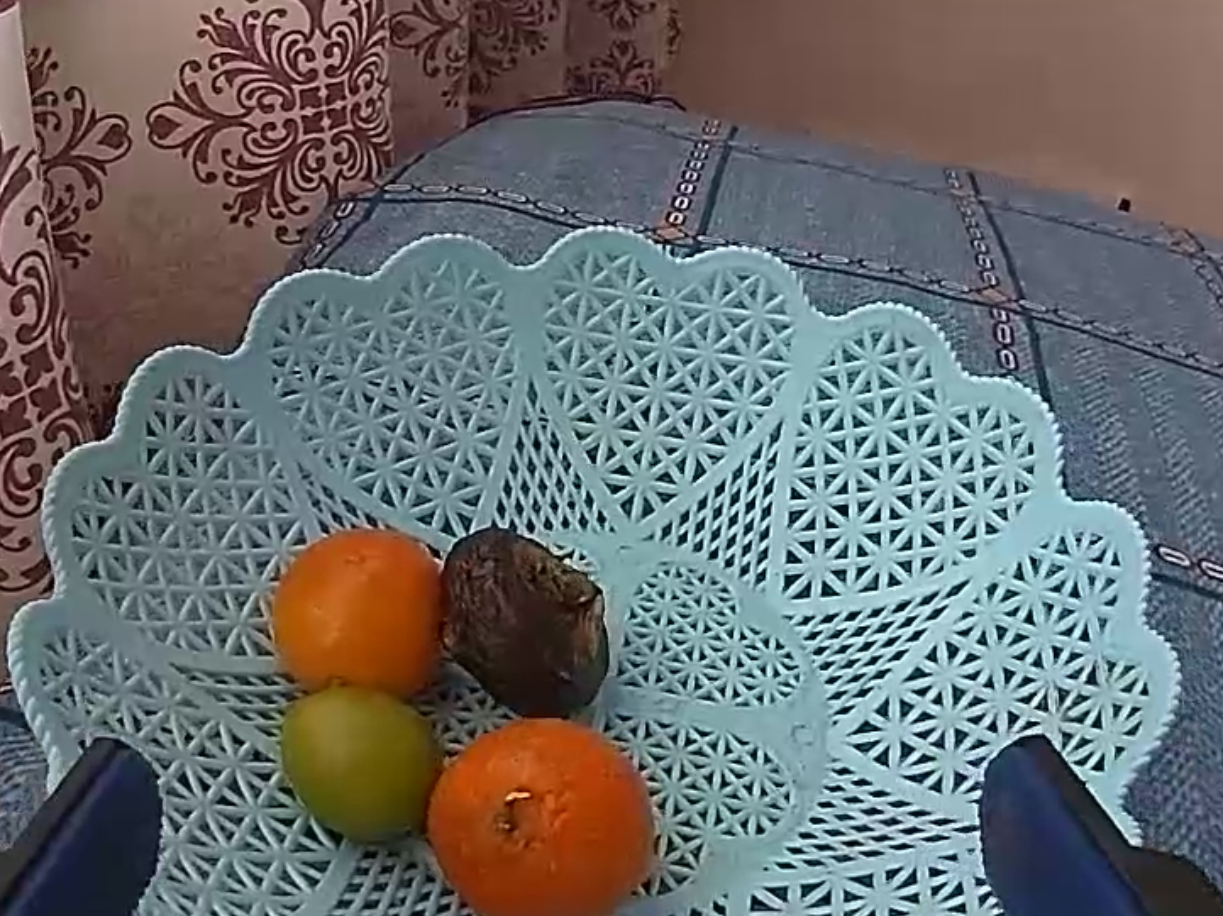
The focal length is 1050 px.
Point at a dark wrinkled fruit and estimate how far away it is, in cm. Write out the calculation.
Position in the image: (520, 617)
Endpoints: (442, 623), (605, 623)
Apparent size = 605 - 442 = 163 px
Physical size: about 3.2 cm
Distance = focal length * physical size / apparent size = 1050 * 3.2 / 163 = 20.6 cm
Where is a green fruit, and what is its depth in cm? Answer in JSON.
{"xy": [361, 754], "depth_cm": 17.8}
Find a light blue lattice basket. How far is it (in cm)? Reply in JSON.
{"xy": [849, 569], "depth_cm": 24.3}
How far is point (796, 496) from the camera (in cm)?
25.7
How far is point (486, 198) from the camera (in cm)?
39.3
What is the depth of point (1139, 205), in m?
1.130
